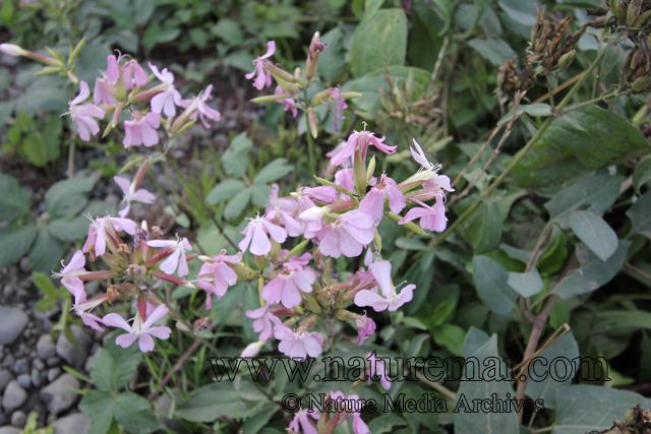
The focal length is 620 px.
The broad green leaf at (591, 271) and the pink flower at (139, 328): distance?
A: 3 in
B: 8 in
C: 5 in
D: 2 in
B
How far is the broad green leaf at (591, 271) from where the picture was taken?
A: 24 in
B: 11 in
B
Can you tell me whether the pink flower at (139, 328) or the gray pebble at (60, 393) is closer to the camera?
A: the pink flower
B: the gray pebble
A
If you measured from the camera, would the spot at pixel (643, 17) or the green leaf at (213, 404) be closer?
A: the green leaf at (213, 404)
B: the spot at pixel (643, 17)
B
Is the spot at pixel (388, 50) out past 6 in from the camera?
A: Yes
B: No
A
